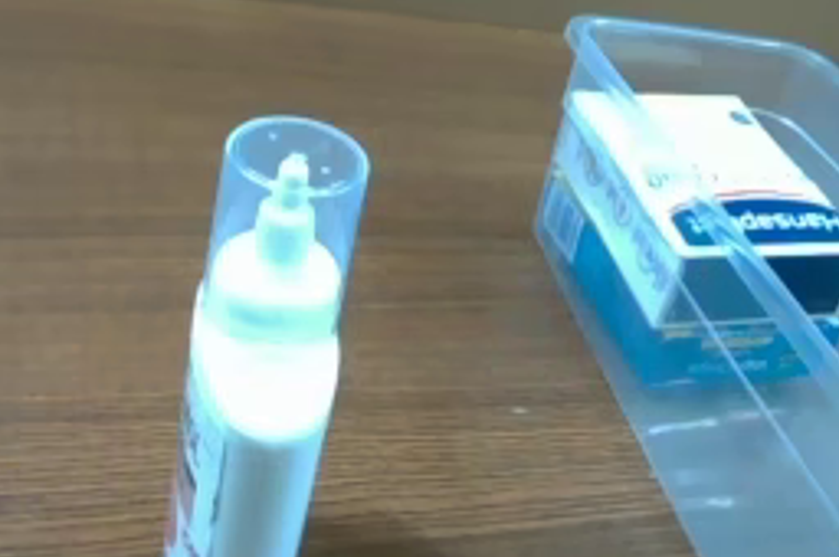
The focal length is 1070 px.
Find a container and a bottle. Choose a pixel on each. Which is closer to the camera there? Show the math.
Container: at (837, 470), depth ≈ 27.2 cm
Bottle: at (263, 358), depth ≈ 21.4 cm
Depths: 21.4 < 27.2
Answer: bottle
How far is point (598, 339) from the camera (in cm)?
40.9
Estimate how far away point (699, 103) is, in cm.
45.3
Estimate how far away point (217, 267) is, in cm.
21.3
